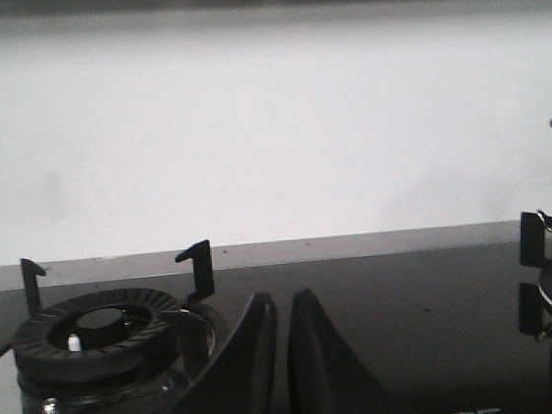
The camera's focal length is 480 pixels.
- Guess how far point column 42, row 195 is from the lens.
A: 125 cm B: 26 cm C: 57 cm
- C
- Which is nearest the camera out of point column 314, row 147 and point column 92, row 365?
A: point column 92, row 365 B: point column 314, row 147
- A
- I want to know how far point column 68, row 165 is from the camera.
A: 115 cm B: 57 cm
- B
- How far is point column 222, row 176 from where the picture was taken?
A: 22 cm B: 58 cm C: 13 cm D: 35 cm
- B
